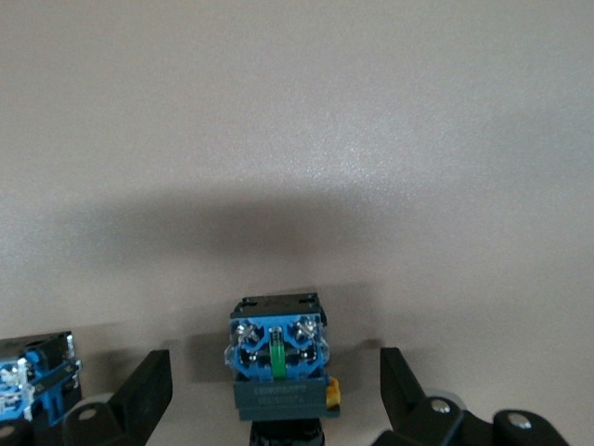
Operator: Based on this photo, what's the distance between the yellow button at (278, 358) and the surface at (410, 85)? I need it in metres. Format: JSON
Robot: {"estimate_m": 0.117}
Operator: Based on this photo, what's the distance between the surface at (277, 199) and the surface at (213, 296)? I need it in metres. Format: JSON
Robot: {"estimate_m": 0.050}
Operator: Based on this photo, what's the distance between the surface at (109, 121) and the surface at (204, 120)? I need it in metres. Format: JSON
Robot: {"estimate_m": 0.039}
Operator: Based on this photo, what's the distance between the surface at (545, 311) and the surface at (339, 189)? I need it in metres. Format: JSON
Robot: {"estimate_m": 0.103}
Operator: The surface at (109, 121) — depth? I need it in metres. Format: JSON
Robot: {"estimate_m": 0.147}
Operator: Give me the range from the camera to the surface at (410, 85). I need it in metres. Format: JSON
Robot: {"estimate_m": 0.146}
